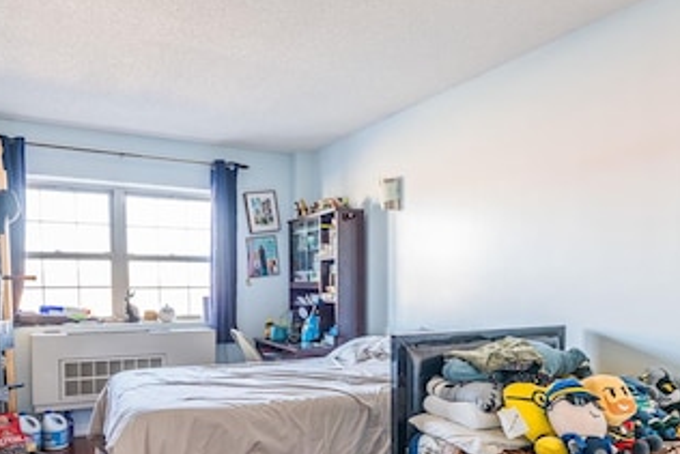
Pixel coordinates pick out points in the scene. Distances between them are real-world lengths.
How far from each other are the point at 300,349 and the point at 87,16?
256cm

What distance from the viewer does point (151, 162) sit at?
4.76 metres

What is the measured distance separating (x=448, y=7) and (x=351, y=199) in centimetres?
223

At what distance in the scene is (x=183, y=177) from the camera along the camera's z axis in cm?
489

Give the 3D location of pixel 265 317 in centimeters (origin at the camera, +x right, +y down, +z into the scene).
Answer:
(-68, 86, 510)

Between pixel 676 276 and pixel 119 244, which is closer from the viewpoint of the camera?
pixel 676 276

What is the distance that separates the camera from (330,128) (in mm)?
4499

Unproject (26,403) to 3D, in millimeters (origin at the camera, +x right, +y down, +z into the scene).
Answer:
(-2334, 1335, 4068)

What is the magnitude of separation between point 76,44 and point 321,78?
1283 millimetres

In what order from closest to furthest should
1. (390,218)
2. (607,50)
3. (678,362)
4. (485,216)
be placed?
(678,362) < (607,50) < (485,216) < (390,218)

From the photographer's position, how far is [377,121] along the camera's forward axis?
14.3 ft

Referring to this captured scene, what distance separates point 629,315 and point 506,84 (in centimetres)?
144

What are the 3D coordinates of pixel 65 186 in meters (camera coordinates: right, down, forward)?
(-2.17, -0.28, 4.58)

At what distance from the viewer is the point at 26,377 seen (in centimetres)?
409

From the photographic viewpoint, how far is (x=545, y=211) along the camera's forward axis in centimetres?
289

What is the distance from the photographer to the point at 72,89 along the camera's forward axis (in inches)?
141

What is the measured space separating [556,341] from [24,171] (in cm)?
382

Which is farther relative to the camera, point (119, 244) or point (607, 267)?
point (119, 244)

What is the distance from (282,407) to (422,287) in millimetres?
1603

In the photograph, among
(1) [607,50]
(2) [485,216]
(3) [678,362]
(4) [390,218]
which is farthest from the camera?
(4) [390,218]

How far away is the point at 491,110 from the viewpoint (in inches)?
130

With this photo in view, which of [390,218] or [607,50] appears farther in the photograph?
[390,218]

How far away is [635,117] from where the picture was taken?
2509 mm
